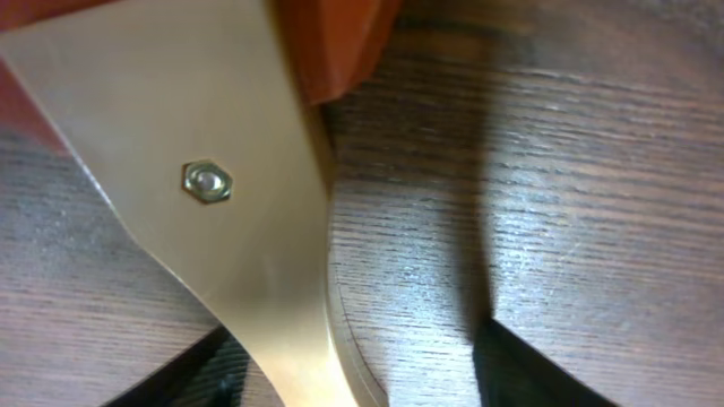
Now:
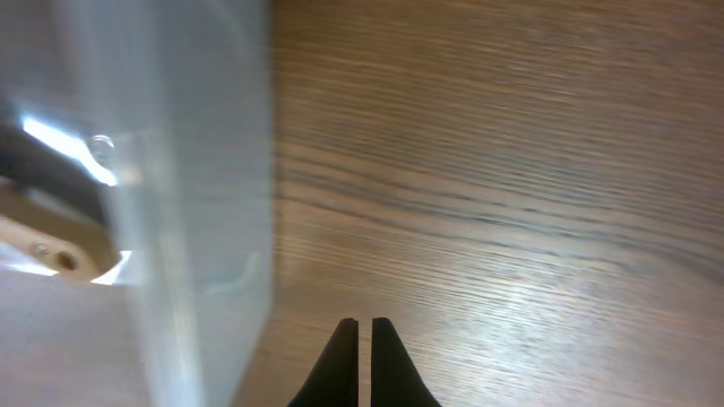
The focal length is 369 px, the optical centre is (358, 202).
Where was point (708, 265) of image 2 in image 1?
[699, 22]
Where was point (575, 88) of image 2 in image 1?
out of view
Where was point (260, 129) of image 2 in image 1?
out of view
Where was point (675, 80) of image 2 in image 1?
out of view
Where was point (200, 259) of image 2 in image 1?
out of view
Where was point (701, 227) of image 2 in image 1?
out of view
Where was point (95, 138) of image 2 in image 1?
out of view
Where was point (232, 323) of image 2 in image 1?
out of view
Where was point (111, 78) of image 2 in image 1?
out of view
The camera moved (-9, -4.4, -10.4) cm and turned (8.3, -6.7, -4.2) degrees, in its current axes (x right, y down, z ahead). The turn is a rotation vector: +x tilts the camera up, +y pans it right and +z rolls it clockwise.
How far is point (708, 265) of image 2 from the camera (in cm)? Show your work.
Same point in image 1: (699, 22)
Lens distortion: small
Without the rotation = (699, 22) rotated by (-8.3, 6.7, 4.2) degrees = (777, 94)
Shift in y = 94 - 265 = -171 px
Pixels from centre = 94 - 202 = -108 px
Depth = (focal length * move down - pixels from centre * move ahead) / shift = (369 * (-4.4) - (-108) * (-10.4)) / (-171) = (-1623.6 - 1123.2) / (-171) = -2746.8 / (-171) = 16.1 cm
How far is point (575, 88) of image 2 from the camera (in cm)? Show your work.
Same point in image 1: out of view, so can't triangulate
Estimated depth ~ 14.0 cm
